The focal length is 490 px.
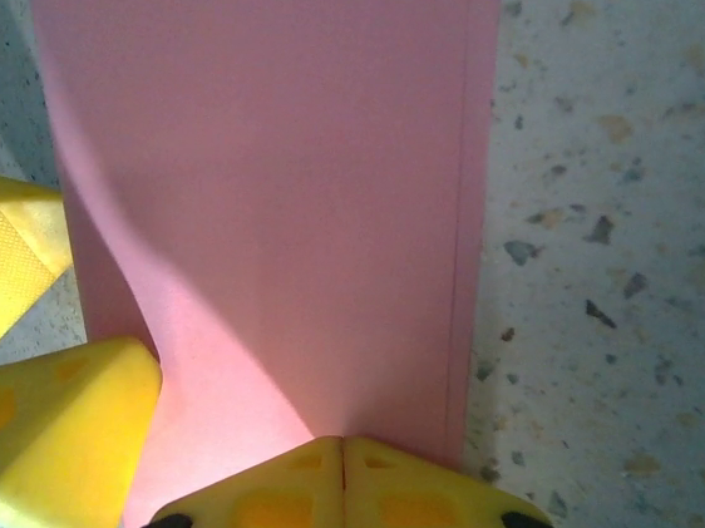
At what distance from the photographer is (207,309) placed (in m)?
0.100

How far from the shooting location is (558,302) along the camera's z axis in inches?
2.46

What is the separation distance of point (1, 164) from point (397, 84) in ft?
0.632

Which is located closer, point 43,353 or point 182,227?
point 182,227

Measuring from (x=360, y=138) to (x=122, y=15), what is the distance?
0.060 metres

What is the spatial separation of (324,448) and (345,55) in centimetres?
6.2

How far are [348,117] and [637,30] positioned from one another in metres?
0.037

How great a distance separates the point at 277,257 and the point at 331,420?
31 millimetres

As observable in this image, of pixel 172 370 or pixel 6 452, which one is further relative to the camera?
pixel 172 370

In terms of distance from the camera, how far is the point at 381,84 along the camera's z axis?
6.9cm

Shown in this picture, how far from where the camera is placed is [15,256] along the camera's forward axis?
0.140 m

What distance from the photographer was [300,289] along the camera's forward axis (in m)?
0.085

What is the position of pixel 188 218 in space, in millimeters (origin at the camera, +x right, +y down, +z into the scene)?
(-33, -9, 97)

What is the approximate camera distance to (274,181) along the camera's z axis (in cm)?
8.4

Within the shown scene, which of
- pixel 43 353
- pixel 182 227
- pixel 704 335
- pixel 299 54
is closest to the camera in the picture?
pixel 704 335

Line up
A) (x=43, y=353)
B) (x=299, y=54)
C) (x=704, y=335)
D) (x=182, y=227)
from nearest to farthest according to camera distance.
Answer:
(x=704, y=335) → (x=299, y=54) → (x=182, y=227) → (x=43, y=353)

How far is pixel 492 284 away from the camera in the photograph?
0.223 ft

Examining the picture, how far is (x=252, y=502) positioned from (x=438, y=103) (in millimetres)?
62

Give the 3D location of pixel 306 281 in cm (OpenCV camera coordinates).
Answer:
(-0.8, 0.3, 8.4)

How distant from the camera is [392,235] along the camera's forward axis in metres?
0.074

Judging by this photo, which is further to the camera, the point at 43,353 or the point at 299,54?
the point at 43,353

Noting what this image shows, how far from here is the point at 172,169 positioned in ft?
0.318

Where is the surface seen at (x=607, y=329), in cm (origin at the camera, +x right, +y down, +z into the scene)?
(3.1, 0.8, 5.9)
